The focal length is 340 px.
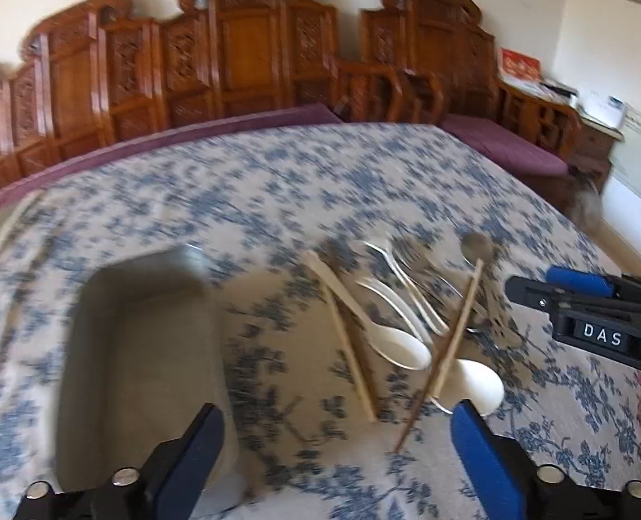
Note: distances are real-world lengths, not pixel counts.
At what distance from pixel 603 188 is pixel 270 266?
6.336 feet

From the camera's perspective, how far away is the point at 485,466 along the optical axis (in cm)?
7.6

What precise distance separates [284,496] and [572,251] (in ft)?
1.560

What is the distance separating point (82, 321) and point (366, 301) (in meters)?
0.252

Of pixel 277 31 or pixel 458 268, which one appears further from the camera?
pixel 277 31

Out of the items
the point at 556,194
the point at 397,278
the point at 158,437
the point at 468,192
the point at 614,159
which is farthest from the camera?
the point at 614,159

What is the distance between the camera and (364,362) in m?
0.256

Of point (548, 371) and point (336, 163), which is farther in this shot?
point (336, 163)

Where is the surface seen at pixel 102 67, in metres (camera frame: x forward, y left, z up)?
(0.972, 0.834, 0.784)

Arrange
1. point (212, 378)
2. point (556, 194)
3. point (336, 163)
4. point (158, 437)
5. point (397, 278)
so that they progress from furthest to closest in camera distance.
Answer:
1. point (556, 194)
2. point (336, 163)
3. point (397, 278)
4. point (212, 378)
5. point (158, 437)

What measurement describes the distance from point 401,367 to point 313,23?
53.73 inches

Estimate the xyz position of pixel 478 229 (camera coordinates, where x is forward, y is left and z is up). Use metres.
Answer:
(0.415, -0.204, 0.045)

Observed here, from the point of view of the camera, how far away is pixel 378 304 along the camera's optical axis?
30.6cm

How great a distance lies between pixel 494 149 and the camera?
38.51 inches

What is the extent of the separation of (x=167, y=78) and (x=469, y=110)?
131.3cm

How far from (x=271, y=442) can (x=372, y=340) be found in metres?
0.115

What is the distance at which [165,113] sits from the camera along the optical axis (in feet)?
3.742

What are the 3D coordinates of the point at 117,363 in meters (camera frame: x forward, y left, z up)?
(0.245, 0.175, -0.081)

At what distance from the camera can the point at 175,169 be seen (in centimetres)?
55.5

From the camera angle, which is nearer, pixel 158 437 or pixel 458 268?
pixel 158 437

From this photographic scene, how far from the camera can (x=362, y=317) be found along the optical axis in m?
0.286

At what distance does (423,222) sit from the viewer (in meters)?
0.421

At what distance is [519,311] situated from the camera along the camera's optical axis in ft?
0.992
